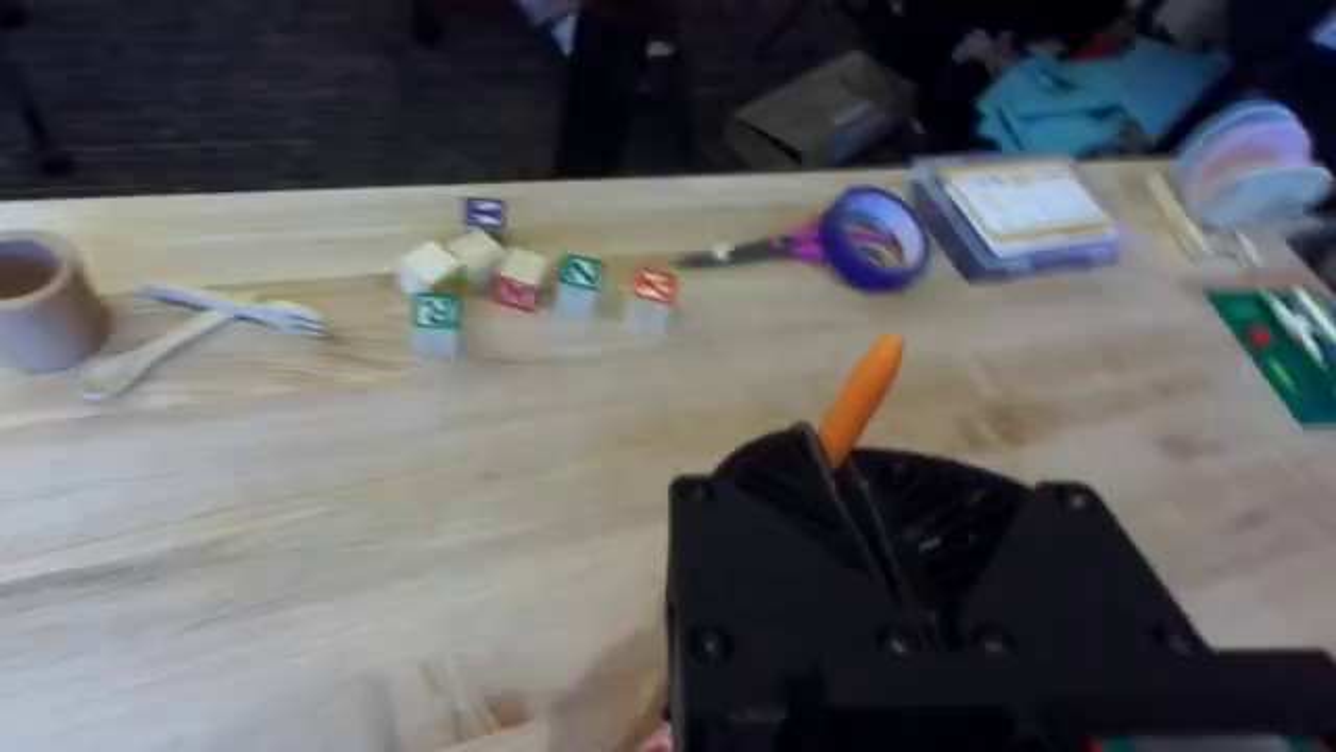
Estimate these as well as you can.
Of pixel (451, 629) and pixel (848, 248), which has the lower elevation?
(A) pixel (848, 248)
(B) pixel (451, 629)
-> (B) pixel (451, 629)
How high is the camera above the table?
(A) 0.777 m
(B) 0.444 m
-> (B) 0.444 m
